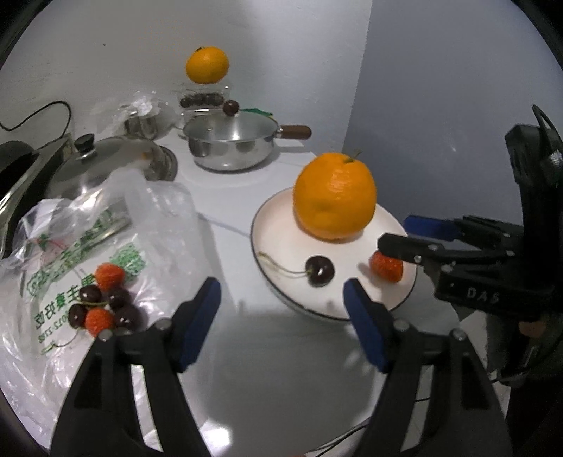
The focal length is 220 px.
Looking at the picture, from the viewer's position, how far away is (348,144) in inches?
21.00

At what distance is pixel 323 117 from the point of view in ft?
2.273

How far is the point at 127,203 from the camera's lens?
169 millimetres

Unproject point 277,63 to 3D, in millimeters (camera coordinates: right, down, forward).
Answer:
(-8, -485, 501)

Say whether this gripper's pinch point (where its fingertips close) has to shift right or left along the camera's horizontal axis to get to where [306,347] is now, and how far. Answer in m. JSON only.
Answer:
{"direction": "right", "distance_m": 0.023}

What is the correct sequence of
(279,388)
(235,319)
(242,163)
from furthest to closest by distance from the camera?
(242,163) → (235,319) → (279,388)

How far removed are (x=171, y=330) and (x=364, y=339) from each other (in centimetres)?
8.1

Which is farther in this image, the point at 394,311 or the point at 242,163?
the point at 242,163

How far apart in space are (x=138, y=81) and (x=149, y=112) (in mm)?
158

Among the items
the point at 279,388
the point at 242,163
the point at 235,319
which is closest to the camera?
the point at 279,388

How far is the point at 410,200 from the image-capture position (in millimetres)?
404

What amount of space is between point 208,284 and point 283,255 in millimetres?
126

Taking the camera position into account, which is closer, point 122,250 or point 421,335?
point 421,335

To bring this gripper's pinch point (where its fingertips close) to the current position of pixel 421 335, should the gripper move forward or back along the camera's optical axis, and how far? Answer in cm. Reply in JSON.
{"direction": "back", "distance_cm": 6.9}

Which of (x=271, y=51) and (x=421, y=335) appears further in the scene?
(x=271, y=51)

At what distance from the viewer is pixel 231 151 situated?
0.998 ft

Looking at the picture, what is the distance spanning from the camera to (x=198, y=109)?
1.353 ft

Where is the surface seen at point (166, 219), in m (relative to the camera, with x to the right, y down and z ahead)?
(-0.096, -0.007, 0.164)

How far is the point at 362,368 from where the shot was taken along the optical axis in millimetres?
152

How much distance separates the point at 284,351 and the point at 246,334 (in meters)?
0.037

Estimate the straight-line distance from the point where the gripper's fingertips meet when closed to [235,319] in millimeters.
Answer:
79

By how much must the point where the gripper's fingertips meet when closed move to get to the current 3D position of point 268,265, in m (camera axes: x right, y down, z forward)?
(-0.011, 0.001, 0.070)

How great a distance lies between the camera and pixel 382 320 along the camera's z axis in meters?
0.076

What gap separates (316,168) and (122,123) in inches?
18.11

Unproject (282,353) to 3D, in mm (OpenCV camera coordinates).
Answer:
(2, 108, 161)

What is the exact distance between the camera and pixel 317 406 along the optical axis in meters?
0.128

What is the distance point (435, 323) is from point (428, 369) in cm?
5.8
